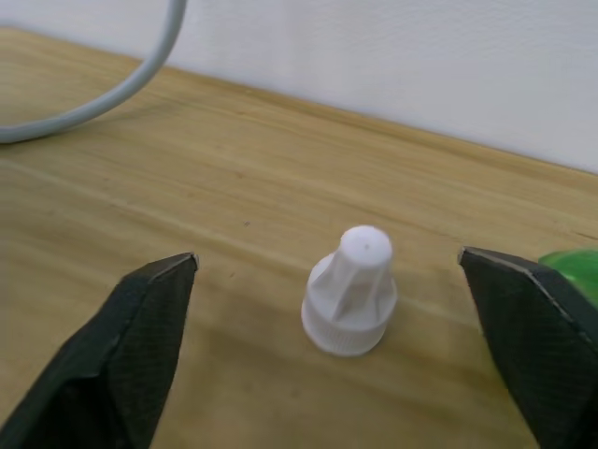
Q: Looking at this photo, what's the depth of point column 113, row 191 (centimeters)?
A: In camera coordinates, point column 113, row 191 has a depth of 13.9 cm.
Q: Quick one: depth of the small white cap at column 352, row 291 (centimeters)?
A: Measured from the camera, the small white cap at column 352, row 291 is 8.9 cm away.
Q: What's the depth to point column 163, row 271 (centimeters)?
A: Relative to the camera, point column 163, row 271 sits at a depth of 8.0 cm.
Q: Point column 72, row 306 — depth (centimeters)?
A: The camera is separated from point column 72, row 306 by 10.5 cm.
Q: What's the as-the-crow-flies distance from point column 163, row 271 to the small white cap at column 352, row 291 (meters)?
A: The 3D distance between point column 163, row 271 and the small white cap at column 352, row 291 comes to 0.045 m.
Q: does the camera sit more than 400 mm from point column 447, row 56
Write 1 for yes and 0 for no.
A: 0
